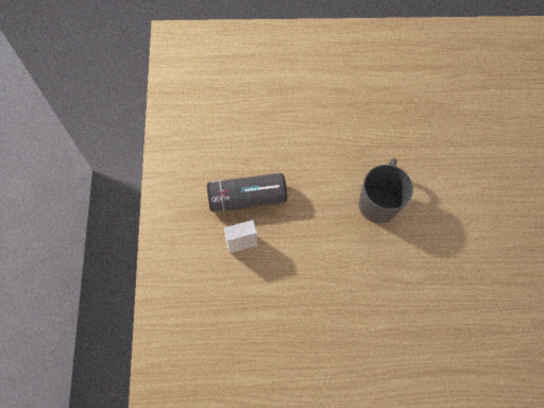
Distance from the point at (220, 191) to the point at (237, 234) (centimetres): 8.7 centimeters
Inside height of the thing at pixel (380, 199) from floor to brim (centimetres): 7.7 centimeters
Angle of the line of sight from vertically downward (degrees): 23°
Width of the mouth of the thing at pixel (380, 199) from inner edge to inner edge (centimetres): 7.9 centimeters
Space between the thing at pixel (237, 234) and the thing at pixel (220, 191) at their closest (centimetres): 4.1 centimeters
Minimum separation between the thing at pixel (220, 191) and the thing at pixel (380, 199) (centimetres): 12.6 centimeters
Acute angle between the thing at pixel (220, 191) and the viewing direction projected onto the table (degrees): 77°
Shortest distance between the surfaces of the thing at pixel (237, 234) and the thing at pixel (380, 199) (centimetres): 18.8 centimeters
